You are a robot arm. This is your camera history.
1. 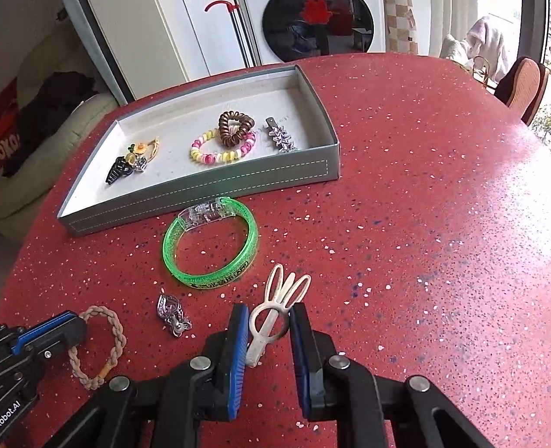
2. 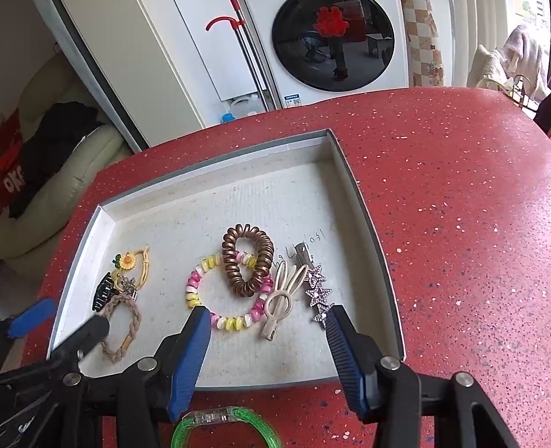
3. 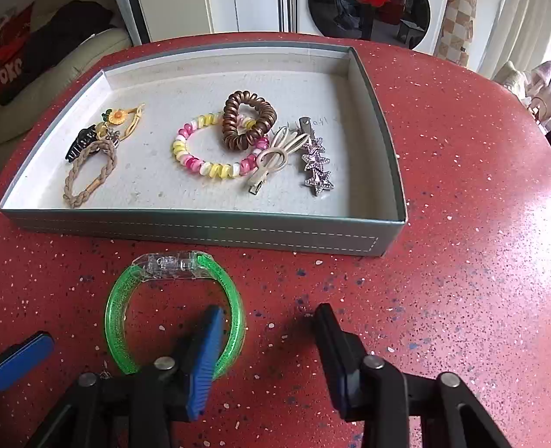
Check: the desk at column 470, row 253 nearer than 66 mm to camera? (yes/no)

no

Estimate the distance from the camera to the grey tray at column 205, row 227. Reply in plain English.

I'd estimate 127 mm.

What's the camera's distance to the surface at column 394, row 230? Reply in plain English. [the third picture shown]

The camera is 115 mm from the surface at column 394, row 230.

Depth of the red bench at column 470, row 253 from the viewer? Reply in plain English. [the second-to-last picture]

Around 164 mm.

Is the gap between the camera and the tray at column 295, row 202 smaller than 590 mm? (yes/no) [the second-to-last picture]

yes

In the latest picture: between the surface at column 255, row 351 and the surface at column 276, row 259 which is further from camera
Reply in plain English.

the surface at column 276, row 259

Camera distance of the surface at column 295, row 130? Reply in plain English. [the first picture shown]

It's about 272 mm away.

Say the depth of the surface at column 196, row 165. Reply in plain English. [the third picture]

It's 165 mm away.

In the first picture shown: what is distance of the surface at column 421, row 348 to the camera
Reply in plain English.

Looks like 129 mm.

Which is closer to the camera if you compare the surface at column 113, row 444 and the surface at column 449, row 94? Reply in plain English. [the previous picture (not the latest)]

The surface at column 113, row 444 is closest.

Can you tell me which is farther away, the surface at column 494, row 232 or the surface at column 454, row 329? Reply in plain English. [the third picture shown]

Probably the surface at column 494, row 232.

